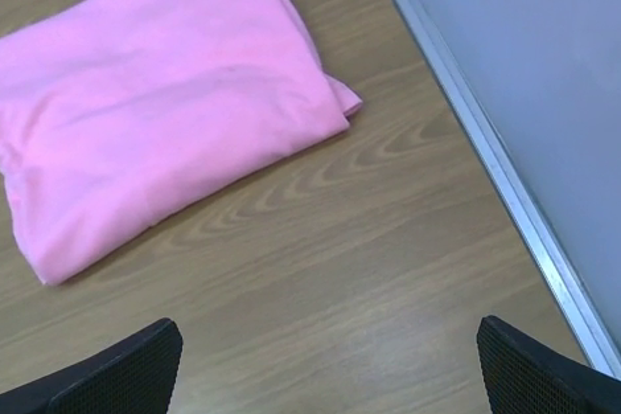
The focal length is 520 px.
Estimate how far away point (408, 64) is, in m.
0.40
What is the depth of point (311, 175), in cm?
37.8
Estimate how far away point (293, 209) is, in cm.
37.1
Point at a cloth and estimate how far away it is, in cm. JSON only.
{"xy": [126, 106], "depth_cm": 37.5}
